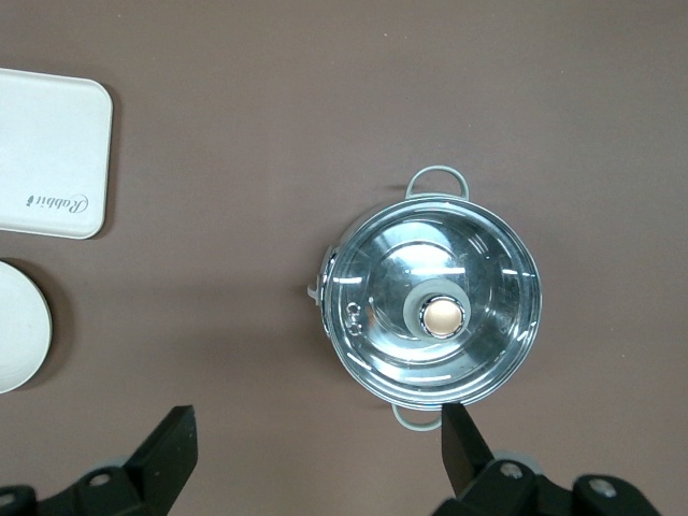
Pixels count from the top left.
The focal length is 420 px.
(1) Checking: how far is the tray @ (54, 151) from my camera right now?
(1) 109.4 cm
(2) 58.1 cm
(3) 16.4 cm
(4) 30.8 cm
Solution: (2)
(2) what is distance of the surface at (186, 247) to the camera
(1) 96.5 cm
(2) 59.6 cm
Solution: (2)
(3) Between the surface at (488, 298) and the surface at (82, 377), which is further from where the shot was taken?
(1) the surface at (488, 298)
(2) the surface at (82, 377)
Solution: (2)
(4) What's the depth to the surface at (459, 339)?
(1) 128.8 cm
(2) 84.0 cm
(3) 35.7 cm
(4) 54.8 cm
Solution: (4)
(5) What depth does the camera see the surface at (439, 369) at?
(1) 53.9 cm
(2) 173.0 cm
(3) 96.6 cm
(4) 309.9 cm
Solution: (1)
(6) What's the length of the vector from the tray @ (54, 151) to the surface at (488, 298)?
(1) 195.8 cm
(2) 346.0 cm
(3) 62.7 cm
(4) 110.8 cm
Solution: (3)
